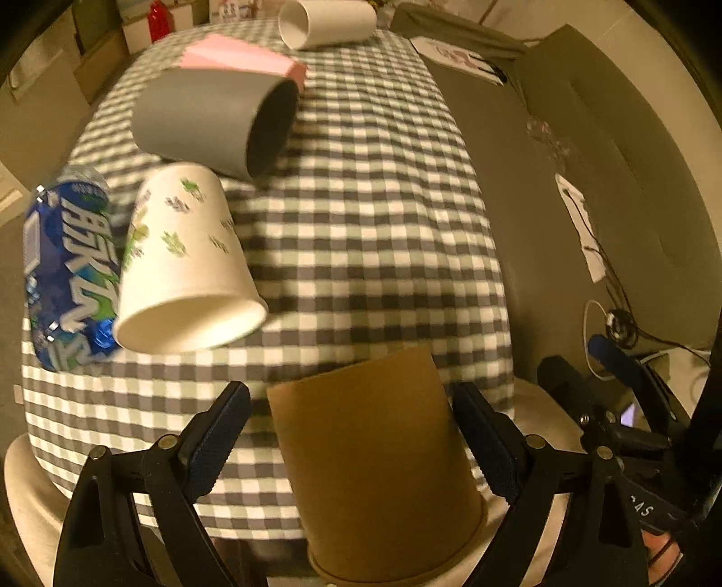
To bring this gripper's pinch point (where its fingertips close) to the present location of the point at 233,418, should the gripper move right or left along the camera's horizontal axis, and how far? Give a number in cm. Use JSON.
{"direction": "left", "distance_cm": 4.3}

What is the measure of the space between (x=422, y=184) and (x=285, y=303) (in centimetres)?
13.7

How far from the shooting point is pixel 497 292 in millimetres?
187

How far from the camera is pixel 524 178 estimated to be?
21.18 inches

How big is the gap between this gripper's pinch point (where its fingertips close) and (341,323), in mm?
40

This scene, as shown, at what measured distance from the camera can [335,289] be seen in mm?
163

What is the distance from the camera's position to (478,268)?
0.607 ft

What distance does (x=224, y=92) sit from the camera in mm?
102

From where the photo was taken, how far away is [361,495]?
3.39 inches

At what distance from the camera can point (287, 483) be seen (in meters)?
0.133

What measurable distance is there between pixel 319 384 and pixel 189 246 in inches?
2.88

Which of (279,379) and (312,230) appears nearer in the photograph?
(279,379)

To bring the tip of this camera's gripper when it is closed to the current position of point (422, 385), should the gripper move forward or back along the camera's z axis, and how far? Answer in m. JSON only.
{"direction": "back", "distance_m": 0.026}

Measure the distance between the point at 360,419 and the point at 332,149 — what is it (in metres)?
0.184

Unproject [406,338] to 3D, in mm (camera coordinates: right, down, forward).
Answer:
(34, 18, 167)

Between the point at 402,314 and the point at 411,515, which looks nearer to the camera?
the point at 411,515

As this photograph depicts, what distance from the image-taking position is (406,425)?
0.097m

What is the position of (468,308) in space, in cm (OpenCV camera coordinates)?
(8.1, -0.1, 17.8)

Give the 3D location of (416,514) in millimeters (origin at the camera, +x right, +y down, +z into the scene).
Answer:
(25, 78, 82)

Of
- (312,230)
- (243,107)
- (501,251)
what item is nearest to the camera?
(243,107)

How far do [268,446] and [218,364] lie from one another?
0.176 ft

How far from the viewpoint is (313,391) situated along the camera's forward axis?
0.103 meters

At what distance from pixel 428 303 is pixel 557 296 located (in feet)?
1.693

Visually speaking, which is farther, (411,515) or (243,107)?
(243,107)

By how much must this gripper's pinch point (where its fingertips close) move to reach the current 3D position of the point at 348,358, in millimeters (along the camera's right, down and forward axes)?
(-1, -7, 27)

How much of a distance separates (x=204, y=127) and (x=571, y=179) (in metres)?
0.971

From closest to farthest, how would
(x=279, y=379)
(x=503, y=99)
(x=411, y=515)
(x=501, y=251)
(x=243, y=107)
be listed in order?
1. (x=411, y=515)
2. (x=243, y=107)
3. (x=279, y=379)
4. (x=501, y=251)
5. (x=503, y=99)
